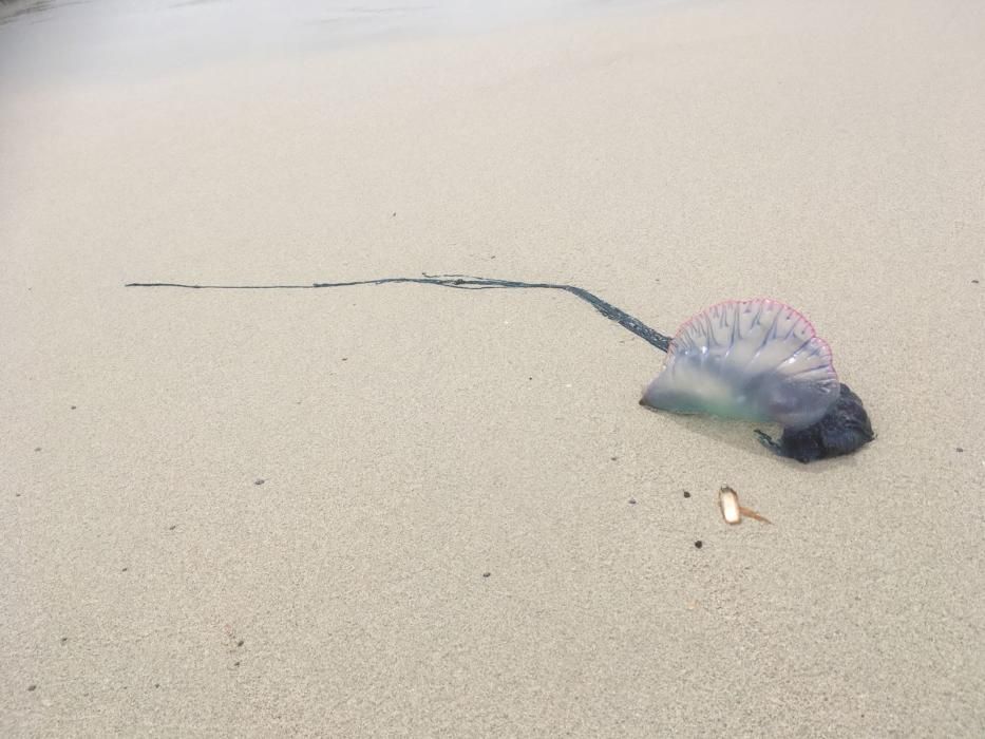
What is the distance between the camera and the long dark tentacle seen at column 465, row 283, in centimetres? ~85.9 centimetres
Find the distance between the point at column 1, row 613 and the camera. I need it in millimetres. ~637 millimetres
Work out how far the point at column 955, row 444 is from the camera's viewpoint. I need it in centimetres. ~66.7 centimetres
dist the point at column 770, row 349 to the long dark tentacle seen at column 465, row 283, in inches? ~9.8 inches
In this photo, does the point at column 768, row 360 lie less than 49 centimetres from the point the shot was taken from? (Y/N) N
